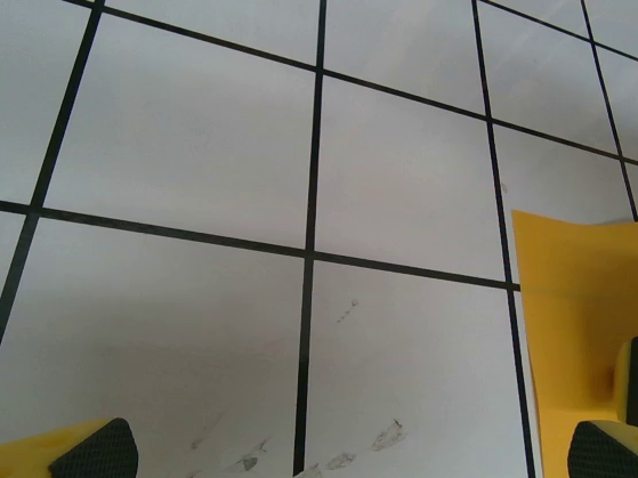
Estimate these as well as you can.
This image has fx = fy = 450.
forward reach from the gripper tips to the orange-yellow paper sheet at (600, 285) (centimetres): 14.3
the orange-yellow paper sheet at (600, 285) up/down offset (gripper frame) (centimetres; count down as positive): 3.8
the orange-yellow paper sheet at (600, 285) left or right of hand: right
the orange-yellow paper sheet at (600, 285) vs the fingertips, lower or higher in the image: higher
